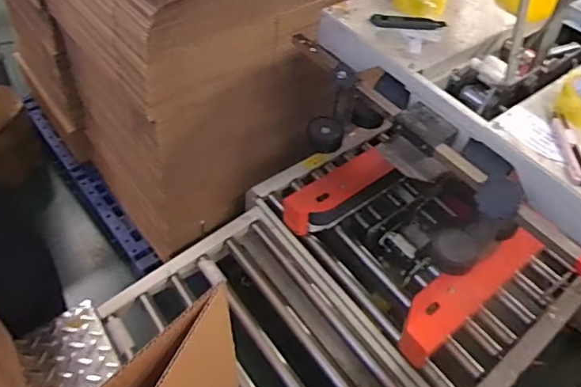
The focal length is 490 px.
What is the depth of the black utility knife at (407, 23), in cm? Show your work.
Opposite edges: (368, 20), (446, 25)
Physical span across the line of sight: about 16.0 cm
Apparent span = sqrt((446 - 368)^2 + (25 - 20)^2) = 78 px
Depth = focal length * physical span / apparent span = 490 * 16.0 / 78 = 100.5 cm
